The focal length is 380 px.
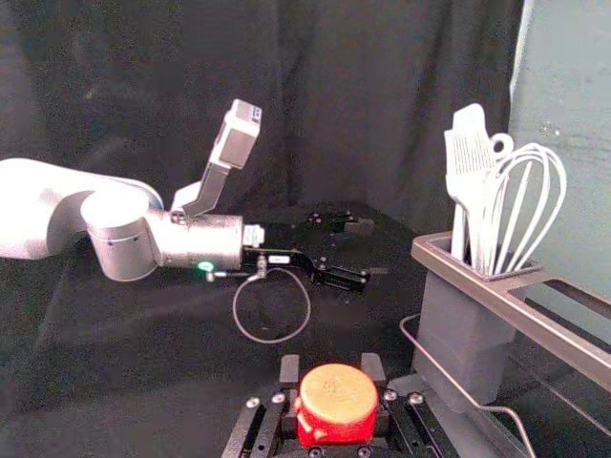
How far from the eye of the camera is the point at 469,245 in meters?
0.281

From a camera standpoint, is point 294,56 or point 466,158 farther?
point 294,56

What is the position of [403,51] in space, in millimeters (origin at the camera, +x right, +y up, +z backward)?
(200, 364, -760)

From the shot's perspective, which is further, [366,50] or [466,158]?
[366,50]

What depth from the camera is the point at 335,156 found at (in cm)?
83.5

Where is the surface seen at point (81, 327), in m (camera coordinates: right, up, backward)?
(-0.265, -0.116, -0.443)

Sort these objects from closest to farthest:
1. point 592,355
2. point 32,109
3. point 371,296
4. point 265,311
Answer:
point 592,355 → point 265,311 → point 371,296 → point 32,109

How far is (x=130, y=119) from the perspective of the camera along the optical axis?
70.1 cm

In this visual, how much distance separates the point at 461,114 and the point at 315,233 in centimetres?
18.5

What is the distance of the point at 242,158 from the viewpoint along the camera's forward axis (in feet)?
0.993

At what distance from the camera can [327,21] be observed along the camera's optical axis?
2.334 ft

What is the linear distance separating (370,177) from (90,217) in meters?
0.644

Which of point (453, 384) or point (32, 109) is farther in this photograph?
point (32, 109)

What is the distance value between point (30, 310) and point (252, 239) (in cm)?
32.9

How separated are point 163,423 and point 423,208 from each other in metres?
0.763

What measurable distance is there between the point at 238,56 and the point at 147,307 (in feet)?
1.578

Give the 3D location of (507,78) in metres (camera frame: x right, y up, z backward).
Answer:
(0.422, 0.316, -0.777)

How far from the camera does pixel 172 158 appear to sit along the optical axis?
2.471 feet

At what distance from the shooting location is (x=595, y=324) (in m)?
0.726

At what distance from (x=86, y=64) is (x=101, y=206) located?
434mm

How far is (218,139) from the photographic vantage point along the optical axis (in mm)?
315

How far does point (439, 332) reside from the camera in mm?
289

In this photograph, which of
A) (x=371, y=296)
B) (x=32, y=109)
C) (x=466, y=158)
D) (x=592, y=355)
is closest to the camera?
(x=592, y=355)
